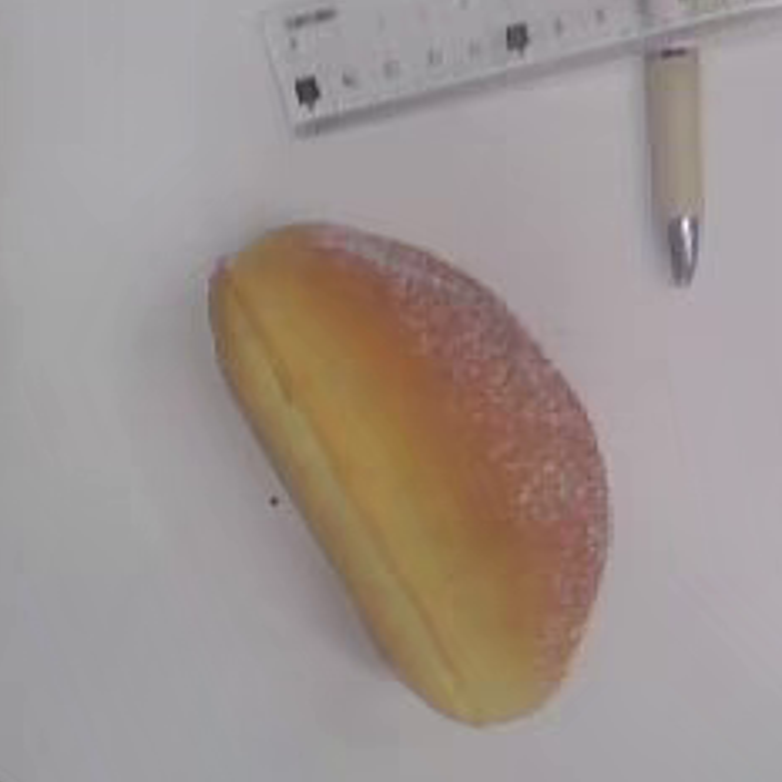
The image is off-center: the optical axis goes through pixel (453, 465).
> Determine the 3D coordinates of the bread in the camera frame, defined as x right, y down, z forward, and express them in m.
(-0.006, -0.005, 0.322)
